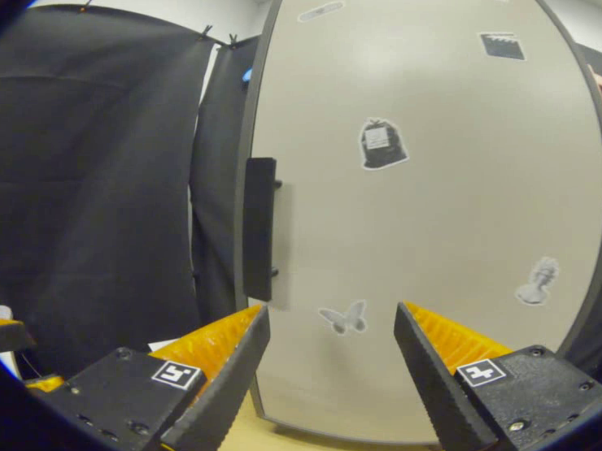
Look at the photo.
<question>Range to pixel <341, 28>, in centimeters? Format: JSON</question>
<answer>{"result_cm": 21.1}</answer>
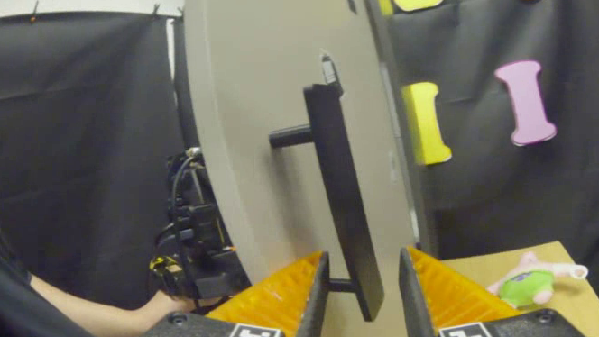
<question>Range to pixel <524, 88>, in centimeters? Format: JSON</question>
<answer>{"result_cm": 65.4}</answer>
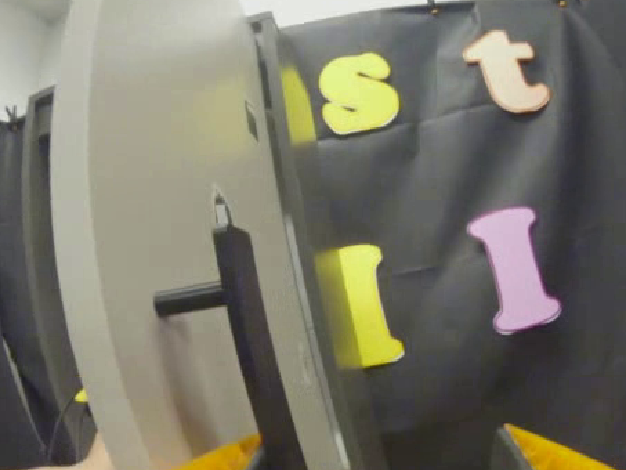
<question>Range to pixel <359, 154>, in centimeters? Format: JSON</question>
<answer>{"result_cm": 105.9}</answer>
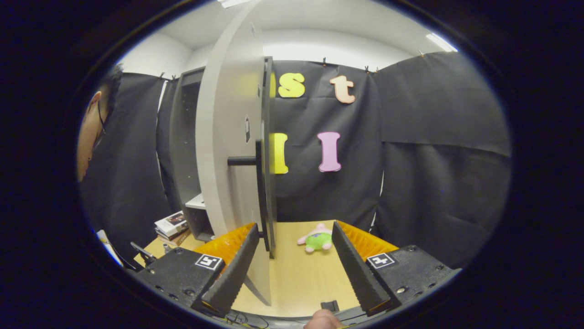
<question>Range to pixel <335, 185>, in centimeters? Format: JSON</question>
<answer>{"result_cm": 98.7}</answer>
